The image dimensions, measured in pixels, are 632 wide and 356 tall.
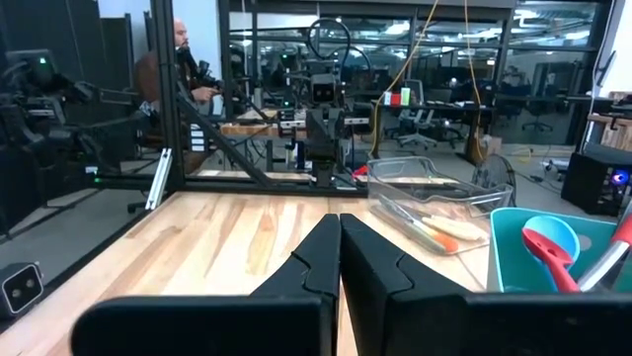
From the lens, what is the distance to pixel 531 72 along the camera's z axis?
13.627 feet

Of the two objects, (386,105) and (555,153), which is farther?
(555,153)

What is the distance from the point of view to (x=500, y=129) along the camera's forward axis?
4255 mm

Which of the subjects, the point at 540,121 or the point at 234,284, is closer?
the point at 234,284

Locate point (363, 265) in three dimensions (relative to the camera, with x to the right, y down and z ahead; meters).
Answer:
(0.012, 0.021, 0.077)

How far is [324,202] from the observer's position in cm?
75.6

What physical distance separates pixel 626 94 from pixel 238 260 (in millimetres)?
4822

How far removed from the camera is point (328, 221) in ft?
0.33

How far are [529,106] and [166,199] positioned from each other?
4.86 meters

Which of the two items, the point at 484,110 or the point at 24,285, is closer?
the point at 24,285

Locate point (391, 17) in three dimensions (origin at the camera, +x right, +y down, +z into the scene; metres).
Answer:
(0.962, -1.968, 3.941)

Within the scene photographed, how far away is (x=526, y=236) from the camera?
0.38 metres

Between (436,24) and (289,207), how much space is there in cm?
411.3

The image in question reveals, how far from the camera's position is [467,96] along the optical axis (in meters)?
4.12

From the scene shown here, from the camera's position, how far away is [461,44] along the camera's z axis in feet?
13.20

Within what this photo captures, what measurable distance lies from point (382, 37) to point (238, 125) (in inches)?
116.66

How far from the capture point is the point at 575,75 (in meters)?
4.18
